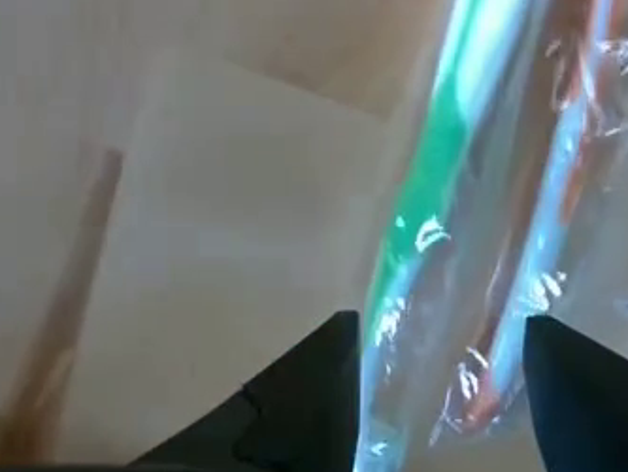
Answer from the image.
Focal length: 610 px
more remote of the surface at 596,429 and the green-and-white toothbrush at pixel 389,338 - the green-and-white toothbrush at pixel 389,338
the surface at 621,427 depth (from camera) - 6.3 cm
est. distance the surface at 596,429 to the green-and-white toothbrush at pixel 389,338 - 6.6 cm
the surface at 144,195 observed depth - 11.4 cm
the surface at 149,272 or the surface at 534,333 in front - the surface at 534,333
